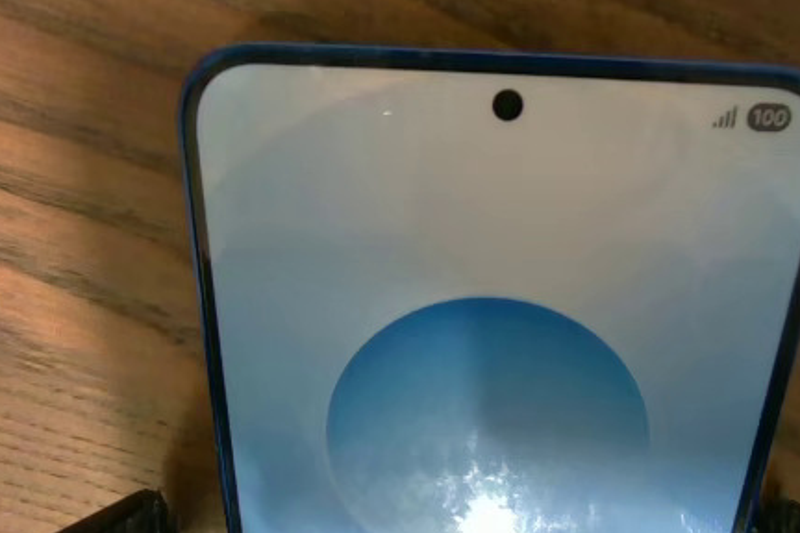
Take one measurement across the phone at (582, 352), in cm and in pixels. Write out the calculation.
Actual size ≈ 7.6 cm
Endpoints: (206, 344), (793, 358)
Size in the image = √((793 - 206)² + (358 - 344)²) = 587 px
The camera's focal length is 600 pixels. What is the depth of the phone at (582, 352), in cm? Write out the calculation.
Depth = focal length · actual size / size in the image = 600 · 7.6 / 587 = 7.8 cm
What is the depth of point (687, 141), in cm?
6.8
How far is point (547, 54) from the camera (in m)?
0.07
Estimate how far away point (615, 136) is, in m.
0.07
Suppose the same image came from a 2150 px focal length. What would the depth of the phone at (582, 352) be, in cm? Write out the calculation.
Depth = focal length · actual size / size in the image = 2150 · 7.6 / 587 = 27.8 cm
